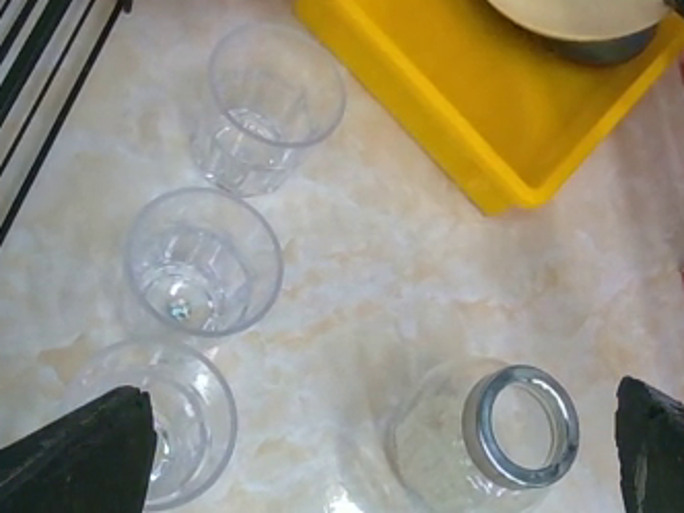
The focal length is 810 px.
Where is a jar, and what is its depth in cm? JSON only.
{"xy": [485, 437], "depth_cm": 43.5}
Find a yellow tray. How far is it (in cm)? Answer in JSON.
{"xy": [509, 114], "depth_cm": 65.6}
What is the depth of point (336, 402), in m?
0.521
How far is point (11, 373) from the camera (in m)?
0.448
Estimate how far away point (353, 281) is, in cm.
55.2
